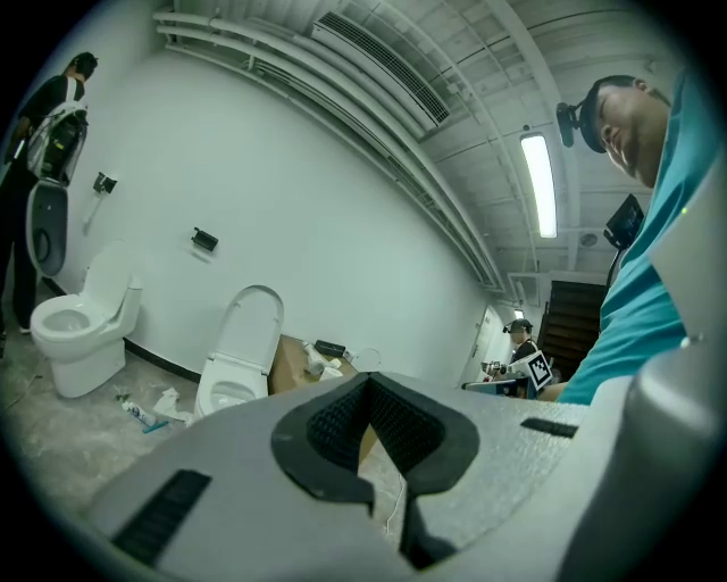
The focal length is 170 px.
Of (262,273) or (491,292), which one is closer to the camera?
(262,273)

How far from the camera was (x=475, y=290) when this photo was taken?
3.01 metres

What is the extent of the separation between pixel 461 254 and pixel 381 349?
2037 millimetres

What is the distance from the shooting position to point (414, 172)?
144.9cm

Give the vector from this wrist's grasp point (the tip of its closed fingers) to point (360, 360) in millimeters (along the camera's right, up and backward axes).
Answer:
(-37, -575, -1318)

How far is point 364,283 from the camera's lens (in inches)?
65.75

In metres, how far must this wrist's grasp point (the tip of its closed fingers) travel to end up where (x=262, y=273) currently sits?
1.34

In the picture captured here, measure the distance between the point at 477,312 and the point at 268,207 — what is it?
152.64 inches

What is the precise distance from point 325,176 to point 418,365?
256.3 centimetres

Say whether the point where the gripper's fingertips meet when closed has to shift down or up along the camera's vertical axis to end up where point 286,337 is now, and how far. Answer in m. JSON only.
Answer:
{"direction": "down", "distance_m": 0.335}

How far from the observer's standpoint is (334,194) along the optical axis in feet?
4.62

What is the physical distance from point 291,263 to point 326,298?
42.5 centimetres

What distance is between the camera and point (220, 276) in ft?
3.38

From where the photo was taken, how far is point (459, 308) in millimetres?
2726

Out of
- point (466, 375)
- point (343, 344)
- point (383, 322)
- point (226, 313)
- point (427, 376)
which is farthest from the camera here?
point (466, 375)

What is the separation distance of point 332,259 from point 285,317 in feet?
2.06

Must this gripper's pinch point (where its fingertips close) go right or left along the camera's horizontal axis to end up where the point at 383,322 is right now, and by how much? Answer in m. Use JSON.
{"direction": "right", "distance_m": 0.204}

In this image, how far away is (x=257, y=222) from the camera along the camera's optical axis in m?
1.12

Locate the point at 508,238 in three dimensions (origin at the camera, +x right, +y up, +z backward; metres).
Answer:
(2.113, 0.743, -2.027)

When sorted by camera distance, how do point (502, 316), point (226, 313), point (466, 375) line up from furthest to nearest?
point (502, 316) → point (466, 375) → point (226, 313)

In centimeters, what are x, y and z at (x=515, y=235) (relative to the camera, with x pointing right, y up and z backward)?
(213.7, 75.0, -191.0)

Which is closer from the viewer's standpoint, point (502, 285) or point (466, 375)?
point (502, 285)

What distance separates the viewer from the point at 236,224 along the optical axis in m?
1.04

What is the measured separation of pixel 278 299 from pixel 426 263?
1.78 metres

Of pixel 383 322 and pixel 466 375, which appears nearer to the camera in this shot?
pixel 383 322

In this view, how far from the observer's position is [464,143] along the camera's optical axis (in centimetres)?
123.0

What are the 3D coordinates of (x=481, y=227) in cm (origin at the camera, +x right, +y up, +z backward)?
(173.3, 90.4, -218.0)
